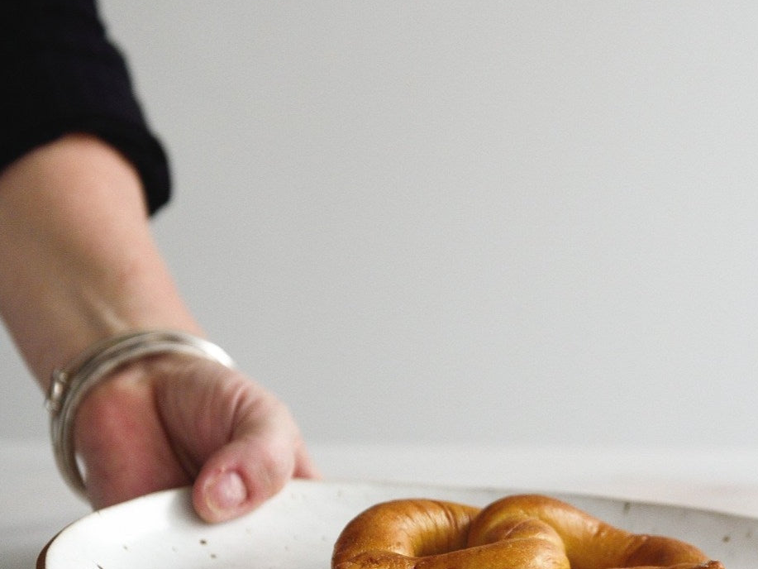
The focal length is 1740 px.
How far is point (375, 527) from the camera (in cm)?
53.1
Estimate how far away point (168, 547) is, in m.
0.556
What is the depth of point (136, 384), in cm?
67.1
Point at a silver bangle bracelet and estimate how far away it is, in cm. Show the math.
Location: (99, 370)
Edges: (50, 431), (184, 332)
Span in the image = √((184 - 50)² + (431 - 332)²) = 167 px
Physical span ≈ 6.4 cm
Distance = focal length · physical span / span in the image = 1740 · 6.4 / 167 = 66.7 cm
